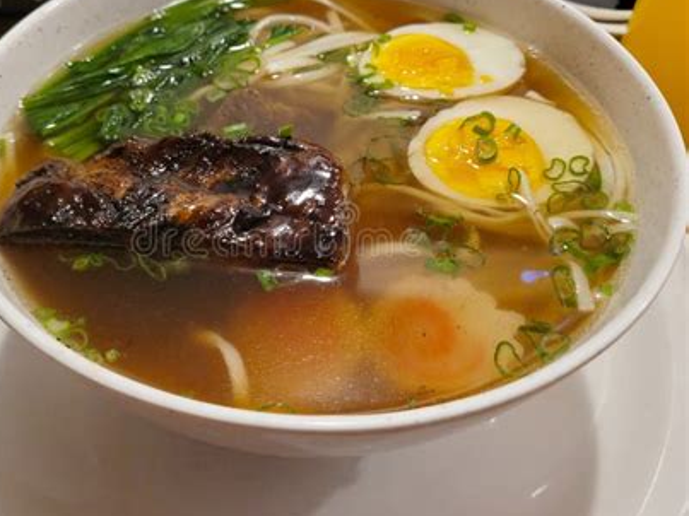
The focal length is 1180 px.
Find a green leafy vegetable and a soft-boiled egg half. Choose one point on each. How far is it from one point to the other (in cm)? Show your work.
Green leafy vegetable: pixel (146, 76), depth ≈ 39.2 cm
Soft-boiled egg half: pixel (494, 147), depth ≈ 36.1 cm
Gap in the image plane ≈ 11.3 cm
Depth gap = 39.2 - 36.1 = 3.1 cm
Distance = sqrt(gap in the image plane^2 + depth gap^2) = sqrt(11.3^2 + 3.1^2) = 11.7 cm
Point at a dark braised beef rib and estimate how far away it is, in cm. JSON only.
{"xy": [190, 202], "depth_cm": 32.6}
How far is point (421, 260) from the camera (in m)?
0.335
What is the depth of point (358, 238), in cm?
33.9
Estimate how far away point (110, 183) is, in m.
0.330
